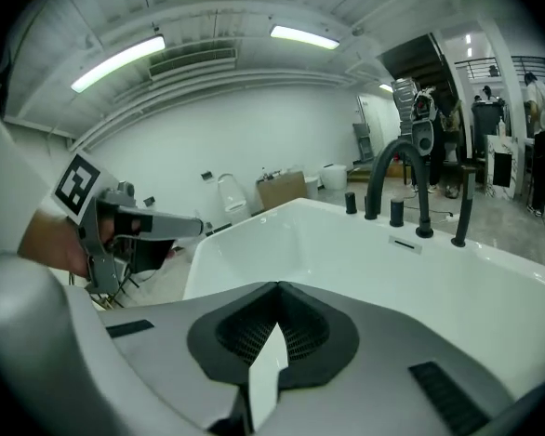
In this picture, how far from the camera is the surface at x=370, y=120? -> 334.0 cm.
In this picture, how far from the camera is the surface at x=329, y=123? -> 292.3 cm.
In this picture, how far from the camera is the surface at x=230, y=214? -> 206.4 cm.
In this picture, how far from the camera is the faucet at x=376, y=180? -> 41.1 cm.
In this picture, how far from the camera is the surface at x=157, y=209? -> 215.7 cm.
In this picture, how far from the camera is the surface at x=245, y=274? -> 86.2 cm.
